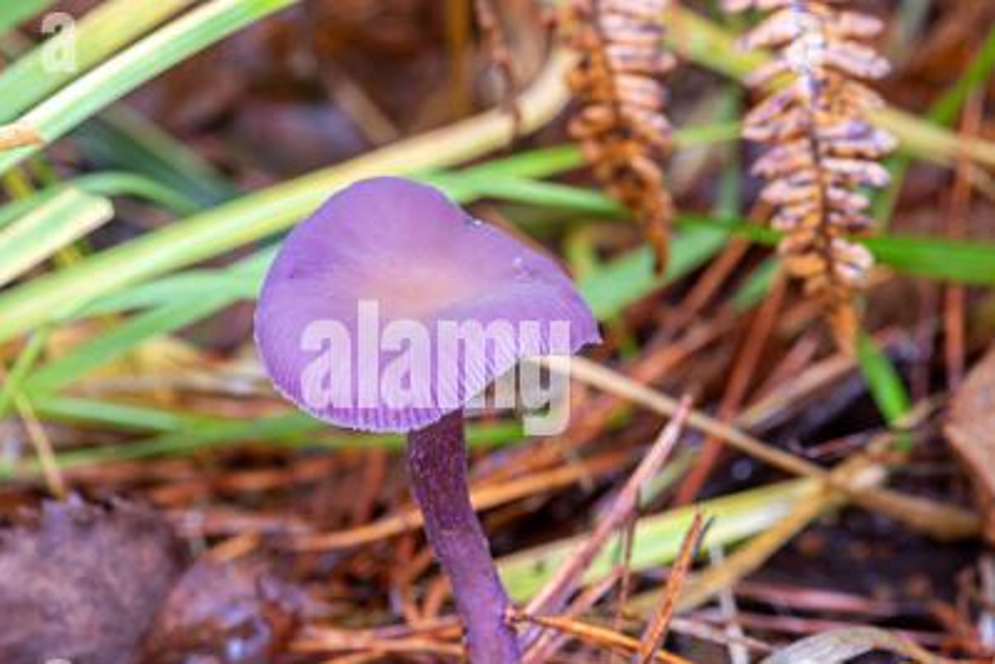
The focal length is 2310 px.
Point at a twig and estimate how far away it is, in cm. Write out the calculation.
Location: (782, 458)
Edge pixels: (548, 359), (976, 533)
Size in the image = √((976 - 548)² + (533 - 359)²) = 462 px
Physical size ≈ 6.4 cm
Distance = focal length · physical size / size in the image = 2310 · 6.4 / 462 = 32.0 cm
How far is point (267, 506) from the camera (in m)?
0.344
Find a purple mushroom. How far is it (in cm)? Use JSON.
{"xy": [416, 371], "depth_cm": 23.2}
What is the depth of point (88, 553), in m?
0.300
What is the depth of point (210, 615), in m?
0.298
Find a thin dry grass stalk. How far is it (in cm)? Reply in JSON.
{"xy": [650, 642], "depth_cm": 27.3}
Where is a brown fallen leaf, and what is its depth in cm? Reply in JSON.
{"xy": [70, 595], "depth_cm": 29.7}
